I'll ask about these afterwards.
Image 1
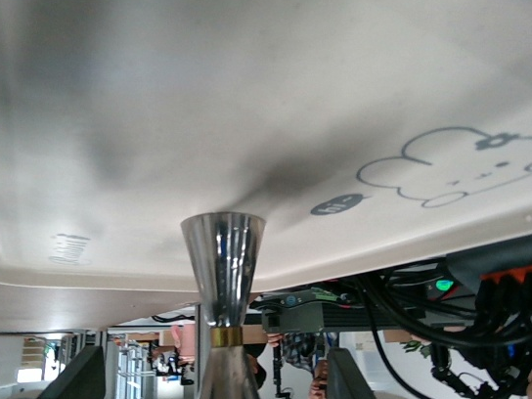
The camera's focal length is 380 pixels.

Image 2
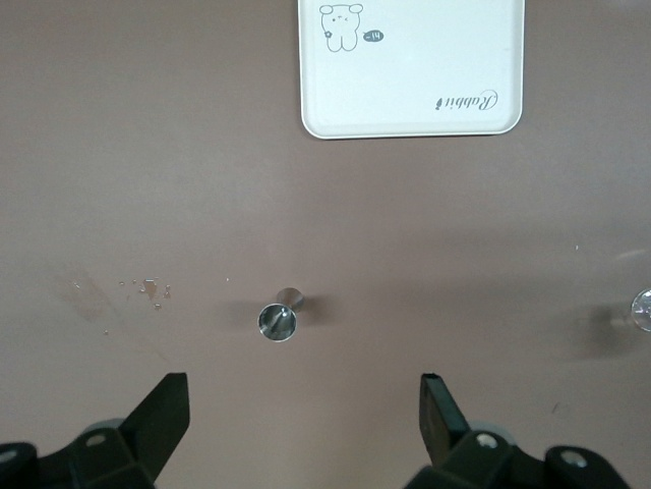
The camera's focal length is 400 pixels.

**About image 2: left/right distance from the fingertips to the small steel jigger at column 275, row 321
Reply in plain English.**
Centering the tool tip on the small steel jigger at column 275, row 321 calls for a sideways translation of 54 millimeters to the left.

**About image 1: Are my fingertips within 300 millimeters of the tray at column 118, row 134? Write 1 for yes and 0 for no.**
1

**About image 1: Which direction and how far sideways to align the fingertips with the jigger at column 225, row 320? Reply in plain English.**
Measured left/right from the fingertips, the jigger at column 225, row 320 sits 4 millimeters to the right.

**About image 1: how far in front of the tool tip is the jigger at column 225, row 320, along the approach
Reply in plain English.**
Along the gripper's pointing direction, the jigger at column 225, row 320 lies ahead of the fingertips by 6 millimeters.

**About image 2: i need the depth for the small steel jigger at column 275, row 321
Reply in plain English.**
The camera's distance to the small steel jigger at column 275, row 321 comes out to 481 millimeters.

